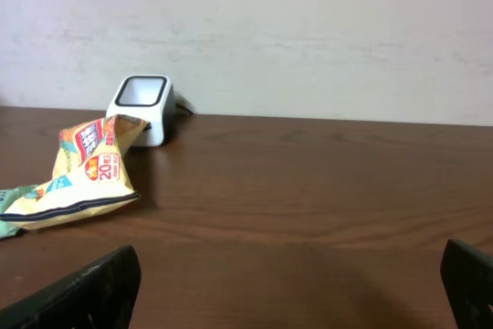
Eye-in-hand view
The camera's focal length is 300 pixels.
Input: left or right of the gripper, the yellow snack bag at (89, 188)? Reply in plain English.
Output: Looks like left.
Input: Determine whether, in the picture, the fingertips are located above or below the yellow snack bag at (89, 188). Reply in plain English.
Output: In the picture, the fingertips are below the yellow snack bag at (89, 188).
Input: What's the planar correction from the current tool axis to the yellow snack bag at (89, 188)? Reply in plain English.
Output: It's 205 mm left and 79 mm down.
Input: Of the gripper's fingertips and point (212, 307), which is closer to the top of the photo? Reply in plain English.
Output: The gripper's fingertips are nearer the top of the photo than point (212, 307).
